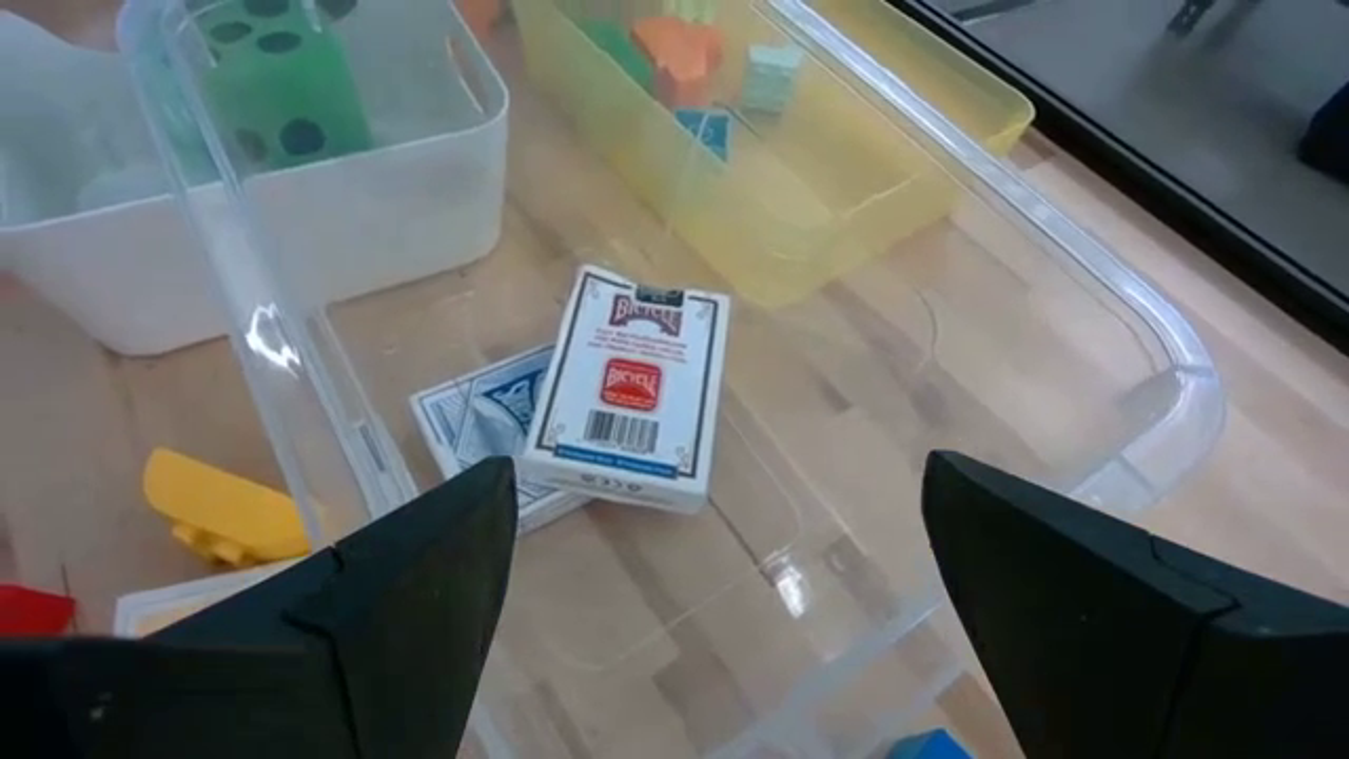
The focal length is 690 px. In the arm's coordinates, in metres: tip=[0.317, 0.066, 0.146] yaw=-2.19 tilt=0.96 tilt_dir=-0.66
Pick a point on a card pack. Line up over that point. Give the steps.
Card pack: pixel (629, 391)
Going straight down, the gripper lands at: (674, 689)
Offset right in the image ≈ -0.020 m
Offset up in the image ≈ 0.097 m
Image right, in the arm's axes = (cos(yaw), sin(yaw)) = (cos(-2.19), sin(-2.19)) = (-0.580, -0.814)
Image up, in the arm's axes = (-sin(yaw), cos(yaw)) = (0.814, -0.580)
Move = offset right · image right + offset up · image up = -0.020 · (-0.580, -0.814) + 0.097 · (0.814, -0.580) = (0.091, -0.040) m
New position = tip + move = (0.317, 0.066) + (0.091, -0.040) = (0.408, 0.026) m
Distance to move = √(0.091² + (-0.040)²) = 0.099 m
Lined up already (within 0.02 m)? 0.099 ≥ 0.02, so no
